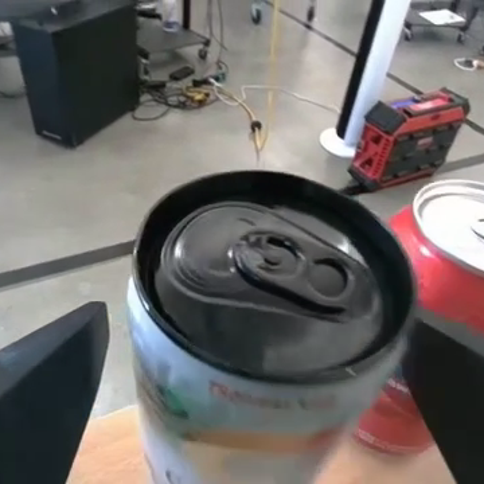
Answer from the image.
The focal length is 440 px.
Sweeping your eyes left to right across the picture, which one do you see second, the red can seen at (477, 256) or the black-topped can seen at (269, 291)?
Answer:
the red can
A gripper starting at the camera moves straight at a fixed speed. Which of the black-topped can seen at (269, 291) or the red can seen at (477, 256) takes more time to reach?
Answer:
the red can
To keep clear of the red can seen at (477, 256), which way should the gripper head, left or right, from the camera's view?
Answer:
left
